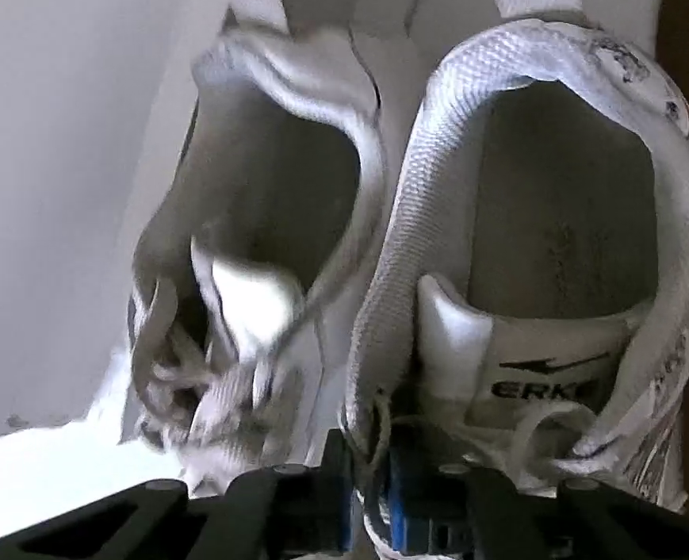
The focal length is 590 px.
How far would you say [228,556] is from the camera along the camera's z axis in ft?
0.224

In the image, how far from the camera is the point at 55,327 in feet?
0.686

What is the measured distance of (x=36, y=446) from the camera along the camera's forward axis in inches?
14.87

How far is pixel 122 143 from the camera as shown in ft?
0.672

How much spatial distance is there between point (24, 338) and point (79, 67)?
0.100 metres

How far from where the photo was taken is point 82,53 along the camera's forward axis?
0.177m

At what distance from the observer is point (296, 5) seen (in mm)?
228

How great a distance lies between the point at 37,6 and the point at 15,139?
44mm

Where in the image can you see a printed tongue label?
(545, 377)

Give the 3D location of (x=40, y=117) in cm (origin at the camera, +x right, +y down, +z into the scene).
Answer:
(-10.2, -5.5, 17.4)

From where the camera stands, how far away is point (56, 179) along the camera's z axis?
0.188 metres

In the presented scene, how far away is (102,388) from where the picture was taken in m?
0.232

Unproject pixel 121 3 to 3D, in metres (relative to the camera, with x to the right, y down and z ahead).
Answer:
(-0.079, -0.097, 0.180)
